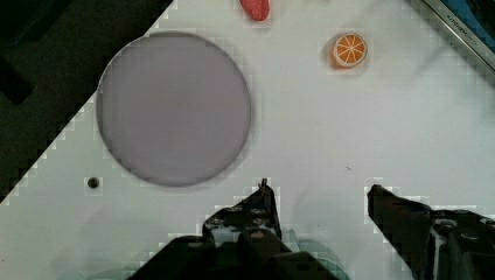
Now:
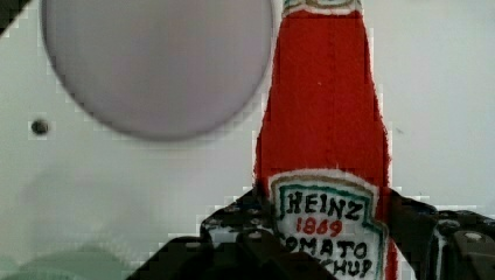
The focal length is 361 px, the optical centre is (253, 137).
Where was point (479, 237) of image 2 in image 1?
on the gripper
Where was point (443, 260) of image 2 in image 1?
on the gripper
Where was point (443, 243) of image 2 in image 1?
on the gripper
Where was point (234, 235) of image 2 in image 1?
on the gripper
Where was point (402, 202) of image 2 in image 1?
on the gripper
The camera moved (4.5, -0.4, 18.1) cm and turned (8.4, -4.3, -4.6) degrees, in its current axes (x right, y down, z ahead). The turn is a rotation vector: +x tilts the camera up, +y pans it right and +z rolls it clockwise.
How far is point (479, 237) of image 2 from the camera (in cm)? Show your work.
Match in image 1: it moves with the camera, so can't triangulate
Depth by eye ≈ 11.0 cm
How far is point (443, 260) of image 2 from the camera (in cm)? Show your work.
Match in image 1: it moves with the camera, so can't triangulate
Depth by eye ≈ 11.7 cm
